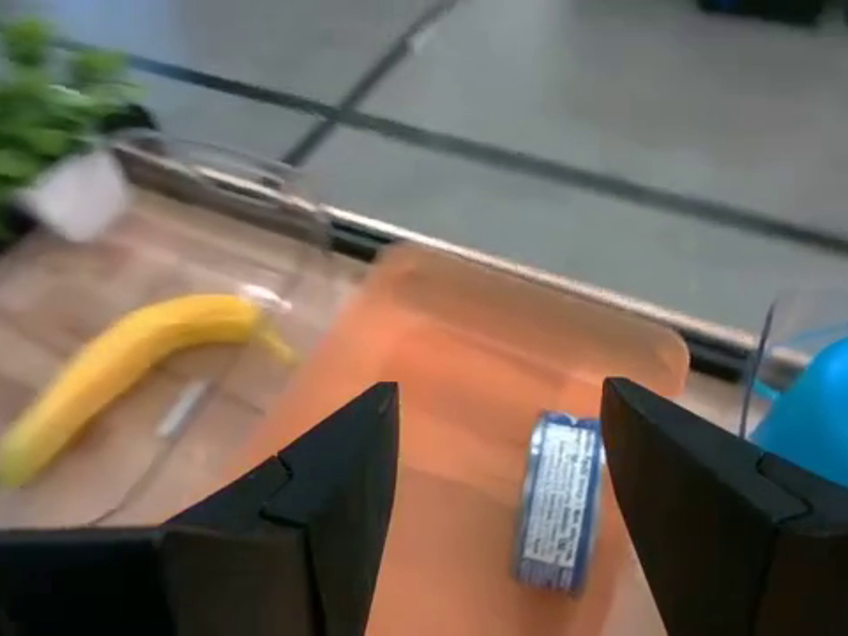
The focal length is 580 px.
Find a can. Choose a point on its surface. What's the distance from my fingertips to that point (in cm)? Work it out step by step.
Where the fingertips would meet: at (514, 411), depth ~ 10.9 cm
Can: at (557, 520), depth ~ 24.2 cm
Ahead = object depth - fingertip depth = 24.2 - 10.9 = 13.3 cm
Right of the fingertips ~ 3.1 cm
Down from the fingertips ~ 6.9 cm
Straight-line distance = sqrt(ahead**2 + right**2 + down**2) = sqrt(13.3**2 + 3.1**2 + 6.9**2) = 15.3 cm
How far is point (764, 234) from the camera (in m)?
1.589
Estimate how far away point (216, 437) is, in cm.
35.7
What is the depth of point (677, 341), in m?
0.310
